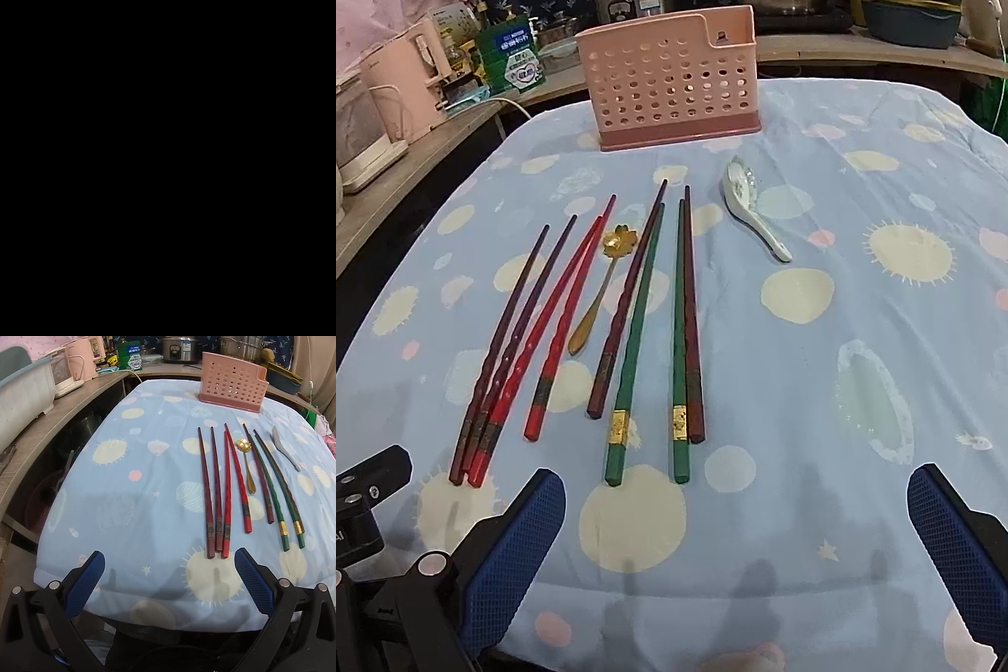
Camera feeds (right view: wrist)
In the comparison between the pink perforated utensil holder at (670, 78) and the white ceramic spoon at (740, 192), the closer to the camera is the white ceramic spoon.
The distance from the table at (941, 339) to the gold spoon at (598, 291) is 224 mm.
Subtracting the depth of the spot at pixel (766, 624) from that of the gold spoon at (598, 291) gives 152 mm.
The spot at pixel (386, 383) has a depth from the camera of 289 mm.
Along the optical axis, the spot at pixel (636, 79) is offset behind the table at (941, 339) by 182 mm.
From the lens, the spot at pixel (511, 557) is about 81 mm away.
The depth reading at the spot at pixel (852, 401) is 200 mm.
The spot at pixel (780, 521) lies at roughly 170 mm from the camera.
